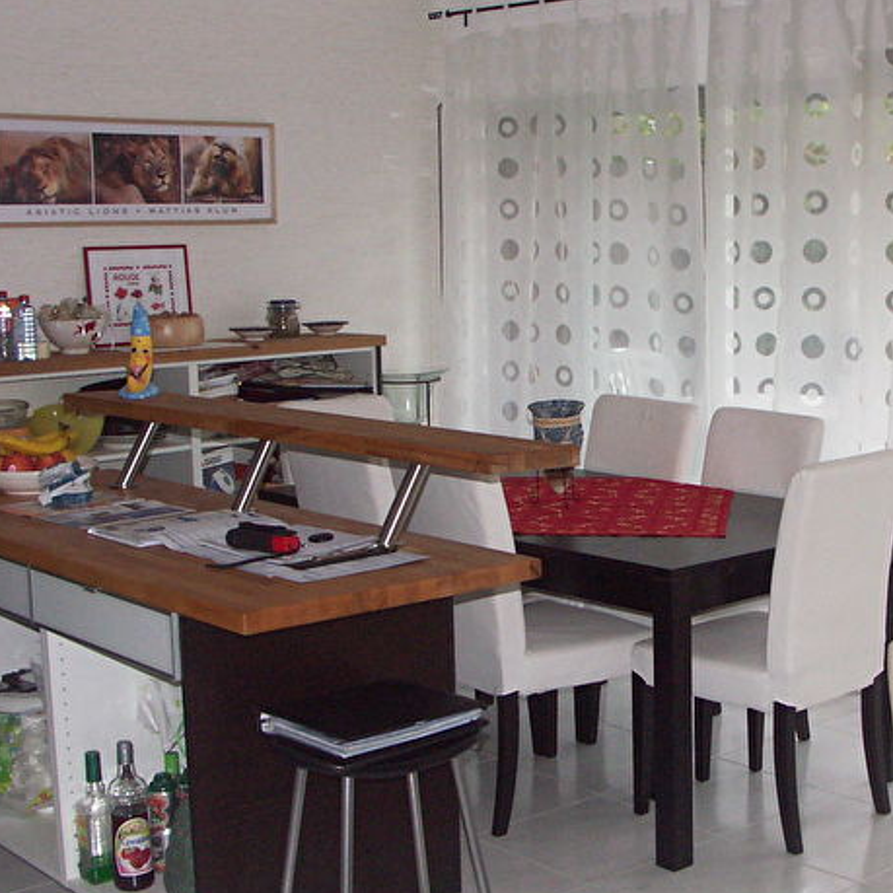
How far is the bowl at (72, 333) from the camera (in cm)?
544.2
